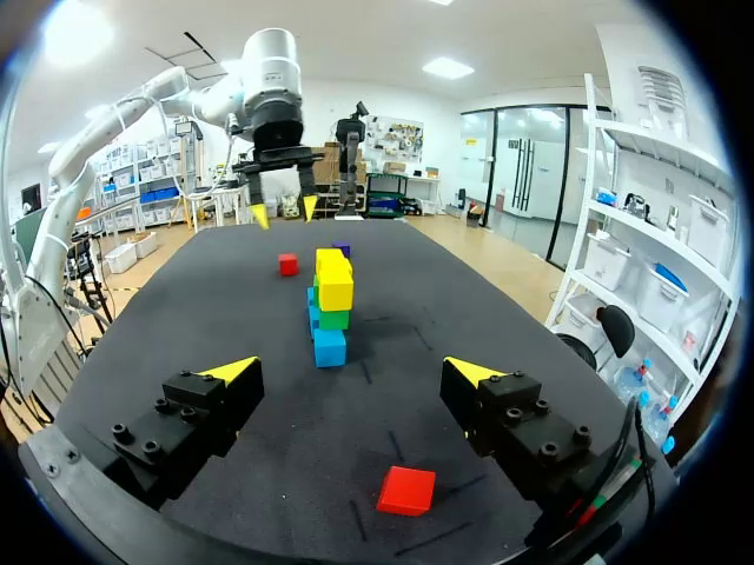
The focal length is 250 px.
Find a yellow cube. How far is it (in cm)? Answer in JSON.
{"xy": [336, 281], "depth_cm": 22.7}
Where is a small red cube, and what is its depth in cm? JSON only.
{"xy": [289, 261], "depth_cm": 42.1}
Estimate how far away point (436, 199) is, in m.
4.760
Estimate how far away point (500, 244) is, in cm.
324.9
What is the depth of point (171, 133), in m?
2.859
